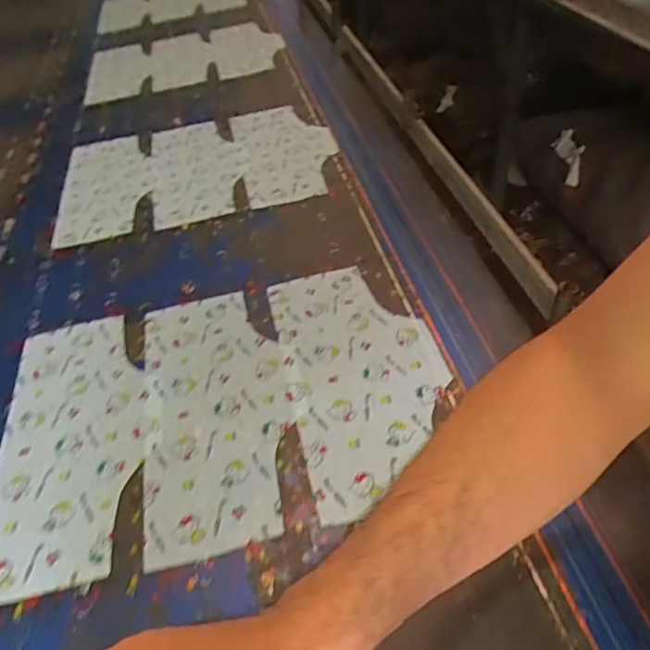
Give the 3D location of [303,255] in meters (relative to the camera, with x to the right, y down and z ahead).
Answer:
(-0.029, -0.094, 0.734)

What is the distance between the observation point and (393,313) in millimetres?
637

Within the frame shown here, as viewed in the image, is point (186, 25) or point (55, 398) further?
point (186, 25)

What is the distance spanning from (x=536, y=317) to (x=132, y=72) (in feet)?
3.381

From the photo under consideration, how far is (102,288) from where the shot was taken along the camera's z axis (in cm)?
71.8

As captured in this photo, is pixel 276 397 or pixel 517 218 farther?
pixel 517 218

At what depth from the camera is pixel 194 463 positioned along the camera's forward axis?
52.6 cm

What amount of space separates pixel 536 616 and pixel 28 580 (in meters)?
0.409

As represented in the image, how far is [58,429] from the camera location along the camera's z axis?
56.7 centimetres

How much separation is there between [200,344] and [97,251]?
0.863 feet

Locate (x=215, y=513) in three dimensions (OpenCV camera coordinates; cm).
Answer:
(-9.7, 16.7, 48.6)

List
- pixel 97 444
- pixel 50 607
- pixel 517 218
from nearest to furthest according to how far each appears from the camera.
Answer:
pixel 50 607 < pixel 97 444 < pixel 517 218

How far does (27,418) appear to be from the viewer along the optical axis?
0.580 m

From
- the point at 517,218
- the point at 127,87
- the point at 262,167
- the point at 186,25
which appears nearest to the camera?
the point at 262,167

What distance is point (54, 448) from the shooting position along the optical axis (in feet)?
1.813

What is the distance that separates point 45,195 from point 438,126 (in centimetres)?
194.8

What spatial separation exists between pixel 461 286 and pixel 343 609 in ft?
1.530

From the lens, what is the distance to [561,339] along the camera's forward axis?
31.7cm

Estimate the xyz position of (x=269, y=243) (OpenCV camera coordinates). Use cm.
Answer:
(-7.4, -10.9, 73.9)

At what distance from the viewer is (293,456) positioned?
0.519m

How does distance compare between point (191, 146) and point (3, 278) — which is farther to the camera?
point (191, 146)

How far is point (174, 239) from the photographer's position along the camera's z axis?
783mm

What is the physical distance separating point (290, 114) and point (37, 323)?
1.872ft
